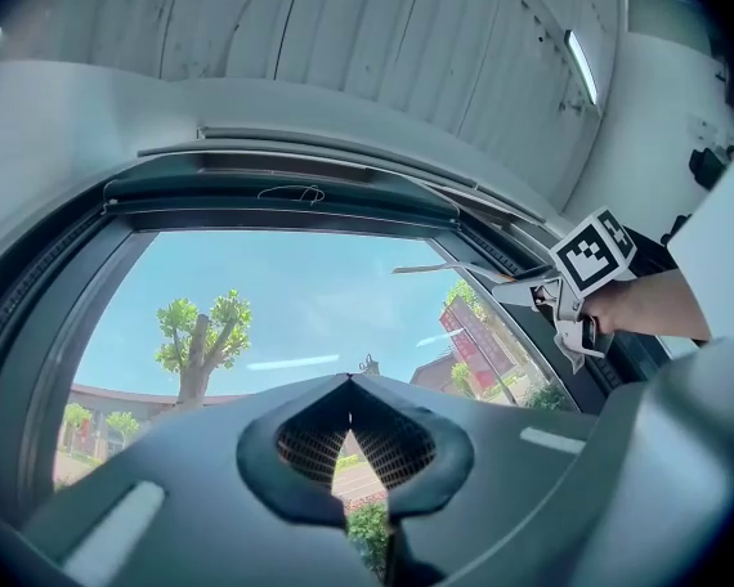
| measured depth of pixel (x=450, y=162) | 48 in |
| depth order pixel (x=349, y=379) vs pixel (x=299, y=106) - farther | Pixel (x=299, y=106) |
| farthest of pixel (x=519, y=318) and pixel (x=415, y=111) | Pixel (x=415, y=111) |
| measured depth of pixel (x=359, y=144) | 36 in |
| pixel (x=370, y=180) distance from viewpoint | 39 in |
